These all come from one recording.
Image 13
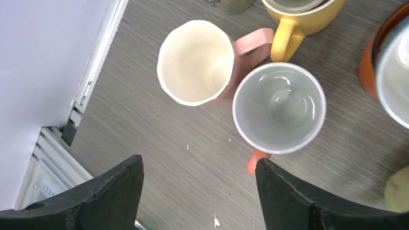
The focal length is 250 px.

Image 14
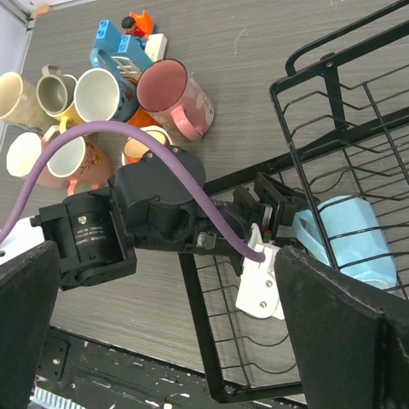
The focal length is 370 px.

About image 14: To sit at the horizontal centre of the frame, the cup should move right.
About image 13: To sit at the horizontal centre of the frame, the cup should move left.
